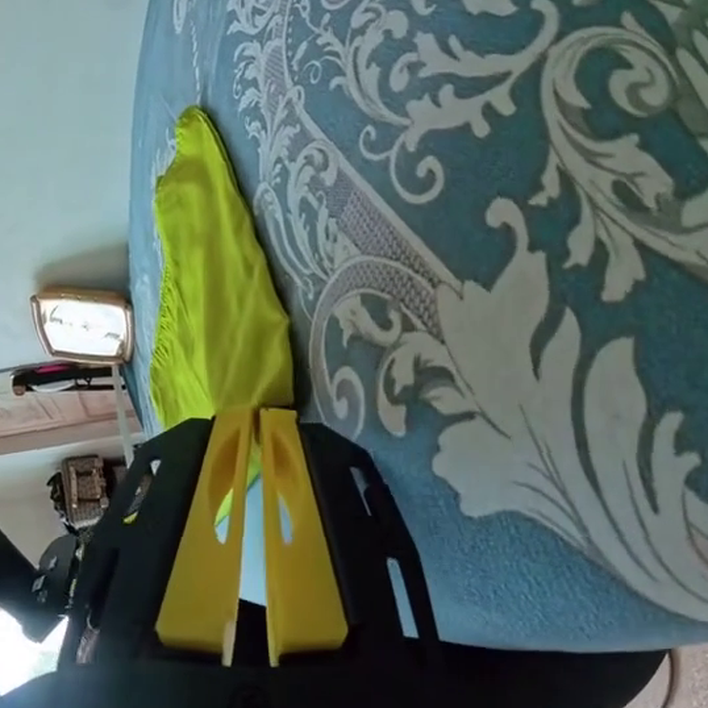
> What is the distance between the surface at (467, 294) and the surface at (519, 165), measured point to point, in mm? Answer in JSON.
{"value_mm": 40}
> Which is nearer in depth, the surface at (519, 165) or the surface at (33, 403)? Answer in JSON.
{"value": "surface at (519, 165)"}
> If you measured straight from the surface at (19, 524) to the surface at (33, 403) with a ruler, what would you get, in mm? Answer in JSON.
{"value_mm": 1866}
